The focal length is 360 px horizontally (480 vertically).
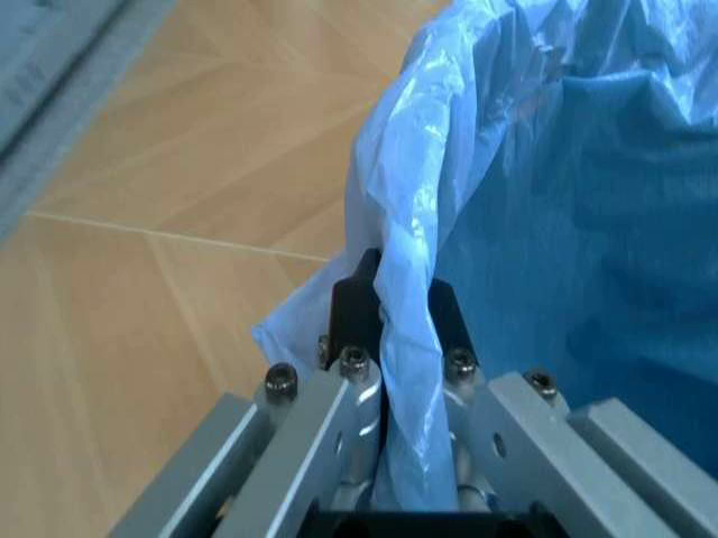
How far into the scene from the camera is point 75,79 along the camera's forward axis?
0.72 m

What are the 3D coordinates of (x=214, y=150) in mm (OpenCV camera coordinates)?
(-265, -167, 667)

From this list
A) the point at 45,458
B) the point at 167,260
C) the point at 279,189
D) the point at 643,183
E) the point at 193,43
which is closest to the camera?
the point at 643,183

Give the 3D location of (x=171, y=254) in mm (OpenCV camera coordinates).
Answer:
(-284, -19, 549)

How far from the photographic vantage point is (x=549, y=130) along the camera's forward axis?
17.6 centimetres

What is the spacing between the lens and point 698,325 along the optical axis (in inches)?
7.11

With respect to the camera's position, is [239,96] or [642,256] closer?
[642,256]

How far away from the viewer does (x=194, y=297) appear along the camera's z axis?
1.706 ft

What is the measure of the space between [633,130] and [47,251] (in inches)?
27.08

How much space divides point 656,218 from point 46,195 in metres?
0.76

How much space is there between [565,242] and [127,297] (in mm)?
538

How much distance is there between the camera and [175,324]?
0.50 meters

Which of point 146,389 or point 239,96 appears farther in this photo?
point 239,96

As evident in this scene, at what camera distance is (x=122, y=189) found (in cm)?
60.1

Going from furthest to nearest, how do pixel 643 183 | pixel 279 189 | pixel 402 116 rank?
pixel 279 189 > pixel 643 183 > pixel 402 116

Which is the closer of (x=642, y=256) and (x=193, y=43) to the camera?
(x=642, y=256)

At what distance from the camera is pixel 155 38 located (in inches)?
32.63

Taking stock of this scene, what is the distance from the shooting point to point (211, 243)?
22.31 inches

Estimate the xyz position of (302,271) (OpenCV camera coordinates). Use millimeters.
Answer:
(-85, 0, 556)

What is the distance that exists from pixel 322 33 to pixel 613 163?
86.3 cm

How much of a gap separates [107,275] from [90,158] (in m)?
0.21

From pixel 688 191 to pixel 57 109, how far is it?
894 mm

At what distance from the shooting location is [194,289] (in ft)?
1.72
